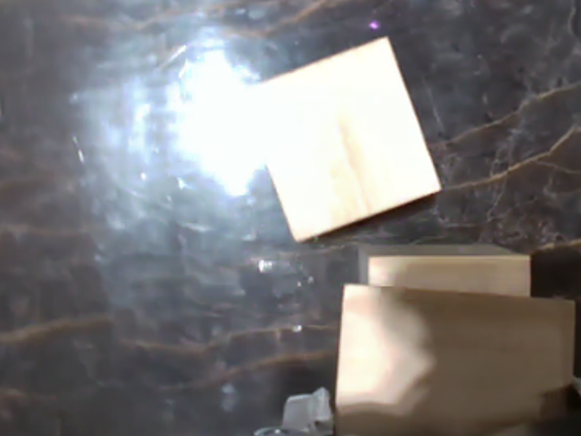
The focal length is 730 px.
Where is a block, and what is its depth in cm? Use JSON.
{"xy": [347, 153], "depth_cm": 27.3}
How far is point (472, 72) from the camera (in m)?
0.327
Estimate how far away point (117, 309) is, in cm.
33.1
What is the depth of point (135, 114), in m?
0.327
